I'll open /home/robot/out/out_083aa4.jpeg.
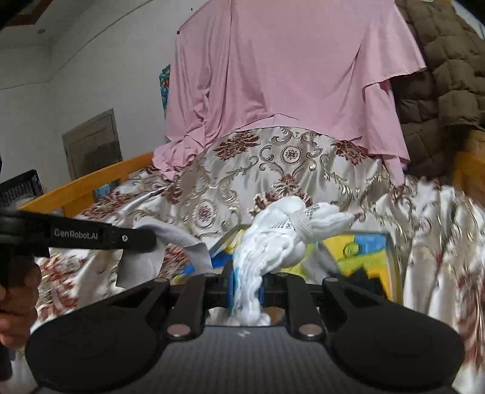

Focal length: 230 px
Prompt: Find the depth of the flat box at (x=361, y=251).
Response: 15.8in

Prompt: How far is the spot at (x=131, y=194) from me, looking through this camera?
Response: 25.1in

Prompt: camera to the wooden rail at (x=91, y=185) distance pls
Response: 24.4in

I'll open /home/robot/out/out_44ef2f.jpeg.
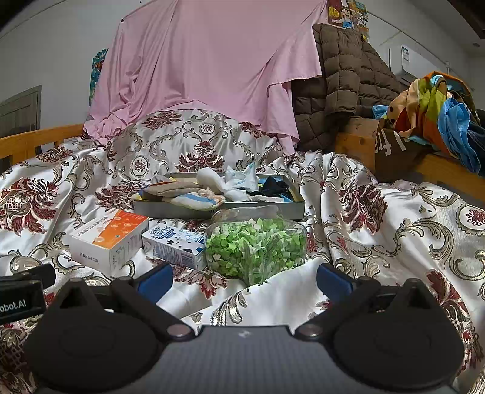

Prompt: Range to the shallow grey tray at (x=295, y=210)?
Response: 17.3in

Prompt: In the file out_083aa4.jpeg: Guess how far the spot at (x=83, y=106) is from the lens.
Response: 56.1in

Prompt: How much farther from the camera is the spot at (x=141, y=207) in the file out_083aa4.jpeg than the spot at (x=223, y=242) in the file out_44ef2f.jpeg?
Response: 8.6in

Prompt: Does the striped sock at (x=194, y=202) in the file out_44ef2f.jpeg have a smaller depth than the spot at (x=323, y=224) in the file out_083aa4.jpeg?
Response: no

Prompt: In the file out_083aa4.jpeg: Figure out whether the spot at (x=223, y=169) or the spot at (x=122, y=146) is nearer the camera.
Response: the spot at (x=223, y=169)

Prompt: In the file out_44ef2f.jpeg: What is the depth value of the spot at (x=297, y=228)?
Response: 11.9in

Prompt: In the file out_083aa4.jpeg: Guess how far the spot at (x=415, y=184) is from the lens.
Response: 20.4in

